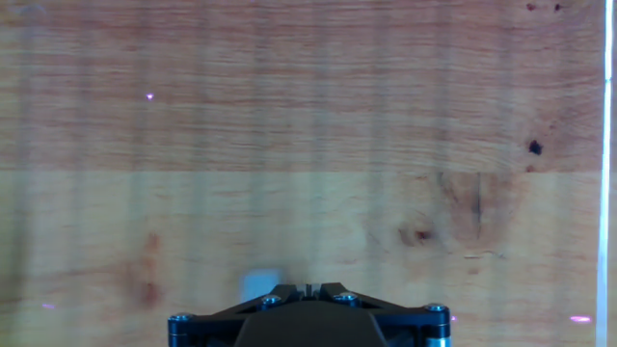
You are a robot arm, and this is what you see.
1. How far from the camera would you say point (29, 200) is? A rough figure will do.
0.30 meters.
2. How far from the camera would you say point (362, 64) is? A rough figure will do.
0.29 meters.
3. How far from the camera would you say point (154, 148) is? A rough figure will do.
0.29 meters.
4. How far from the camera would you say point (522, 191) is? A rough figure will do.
0.28 meters.
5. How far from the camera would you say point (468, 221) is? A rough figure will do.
0.28 meters.
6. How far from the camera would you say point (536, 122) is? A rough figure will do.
0.28 meters.
